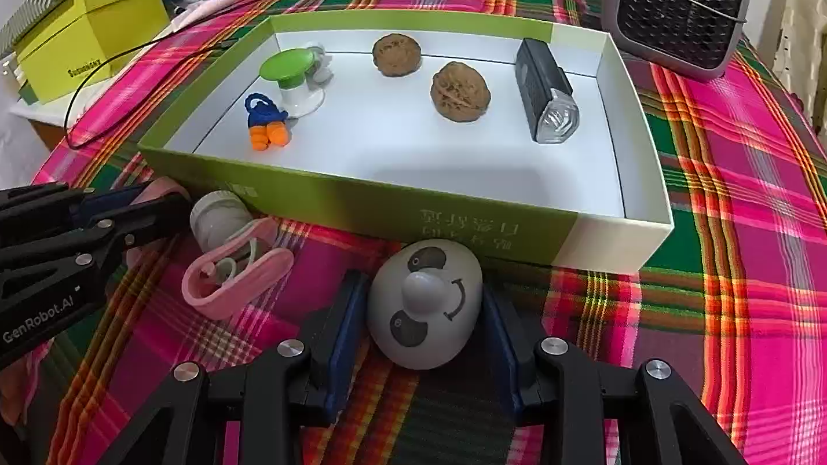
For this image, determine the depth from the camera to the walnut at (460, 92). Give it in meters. 0.169 m
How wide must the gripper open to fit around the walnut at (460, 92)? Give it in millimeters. 30 mm
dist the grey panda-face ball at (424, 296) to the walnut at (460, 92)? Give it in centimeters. 10.5 cm
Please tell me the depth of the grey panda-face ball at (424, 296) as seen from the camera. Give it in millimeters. 102 mm
